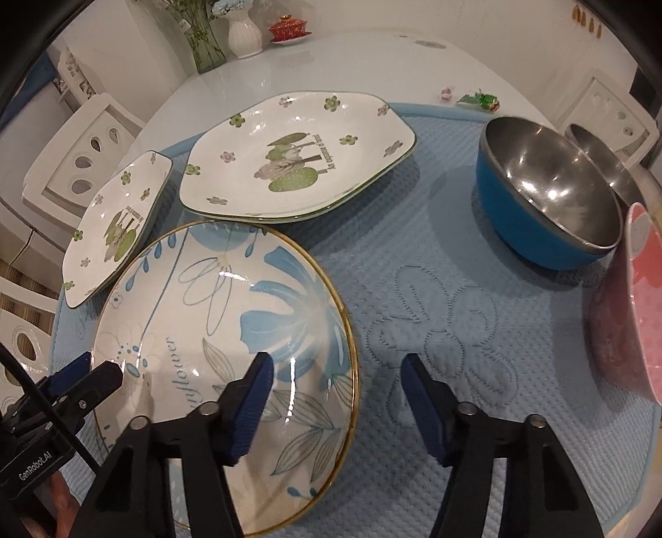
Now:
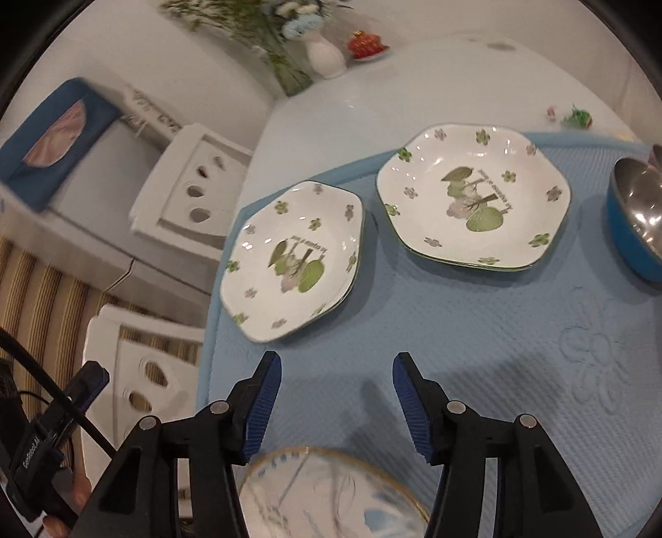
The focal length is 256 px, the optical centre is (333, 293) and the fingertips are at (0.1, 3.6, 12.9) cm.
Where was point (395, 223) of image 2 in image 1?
[183, 181]
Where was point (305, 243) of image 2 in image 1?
[131, 213]
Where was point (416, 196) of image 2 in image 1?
[233, 160]
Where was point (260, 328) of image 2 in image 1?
[78, 295]
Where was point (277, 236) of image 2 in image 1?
[117, 207]
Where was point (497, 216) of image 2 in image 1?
[310, 176]
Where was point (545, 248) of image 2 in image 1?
[341, 200]
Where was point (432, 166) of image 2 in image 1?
[264, 132]
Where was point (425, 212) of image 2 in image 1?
[234, 175]
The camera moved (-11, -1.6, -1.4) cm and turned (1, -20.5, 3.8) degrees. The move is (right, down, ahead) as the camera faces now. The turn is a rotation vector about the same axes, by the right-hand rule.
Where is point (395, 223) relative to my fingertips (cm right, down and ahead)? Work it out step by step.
Match in image 1: (183, 181)
Lens distortion: too large to triangulate
Depth by eye ≈ 21.2 cm
Right of the camera ≈ 5.4 cm
Down from the camera ≈ -6.1 cm
Offset = (right, down, depth) - fingertips = (5.4, -6.1, 21.2) - (0.1, 3.6, 12.9) = (5.3, -9.7, 8.3) cm
Between the fingers? no
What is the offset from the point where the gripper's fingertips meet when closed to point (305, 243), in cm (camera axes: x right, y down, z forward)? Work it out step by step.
Match in image 1: (131, 213)
Lens distortion: too large to triangulate
Depth by eye ≈ 29.1 cm
Right of the camera = (x - centre x) × depth / focal length = (305 - 333) × 29.1 / 256 = -3.2 cm
Down from the camera = (y - centre y) × depth / focal length = (243 - 293) × 29.1 / 256 = -5.7 cm
Offset = (right, down, depth) - fingertips = (-3.2, -5.7, 29.1) - (0.1, 3.6, 12.9) = (-3.3, -9.3, 16.2) cm
Between the fingers? no
